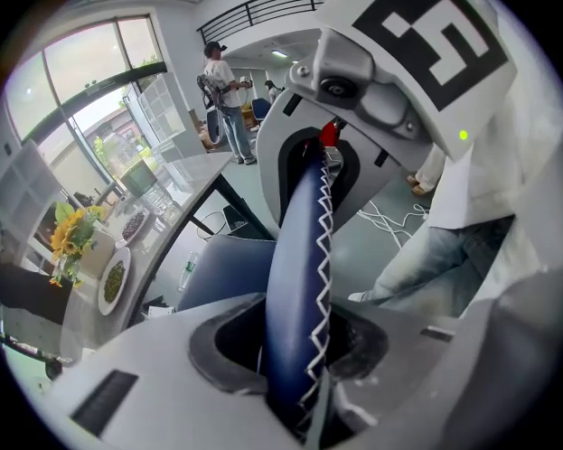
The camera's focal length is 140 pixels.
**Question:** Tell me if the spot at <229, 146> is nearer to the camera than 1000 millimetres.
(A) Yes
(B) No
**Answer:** (B) No

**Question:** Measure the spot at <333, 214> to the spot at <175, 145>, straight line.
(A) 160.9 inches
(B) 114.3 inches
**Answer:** (B) 114.3 inches

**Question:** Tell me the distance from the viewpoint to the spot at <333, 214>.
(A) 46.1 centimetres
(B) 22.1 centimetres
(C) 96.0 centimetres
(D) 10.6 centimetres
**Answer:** (D) 10.6 centimetres

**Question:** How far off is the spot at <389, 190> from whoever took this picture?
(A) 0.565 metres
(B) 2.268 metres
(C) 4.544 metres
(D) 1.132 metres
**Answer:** (D) 1.132 metres

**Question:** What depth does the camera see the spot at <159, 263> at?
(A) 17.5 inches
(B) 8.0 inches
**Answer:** (B) 8.0 inches

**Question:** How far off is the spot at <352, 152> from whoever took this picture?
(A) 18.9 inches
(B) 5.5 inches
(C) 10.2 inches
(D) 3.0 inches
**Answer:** (D) 3.0 inches

